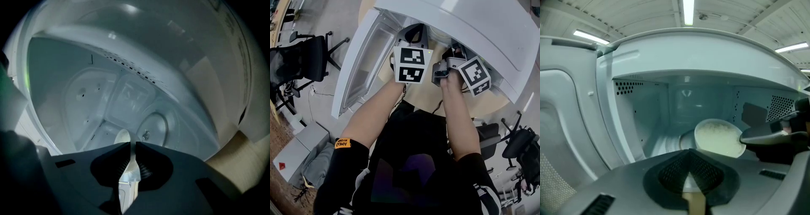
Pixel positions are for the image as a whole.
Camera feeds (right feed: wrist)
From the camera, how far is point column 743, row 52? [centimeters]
4.8cm from the camera.

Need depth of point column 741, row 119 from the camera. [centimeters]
The camera is 23.3cm from point column 741, row 119.

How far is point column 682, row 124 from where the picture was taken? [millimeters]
I'd say 336mm.

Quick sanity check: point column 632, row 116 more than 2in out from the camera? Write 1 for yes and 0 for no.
1

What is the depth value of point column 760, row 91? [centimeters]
The depth is 14.4cm.

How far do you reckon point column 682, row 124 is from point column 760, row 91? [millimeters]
Estimated: 306mm.

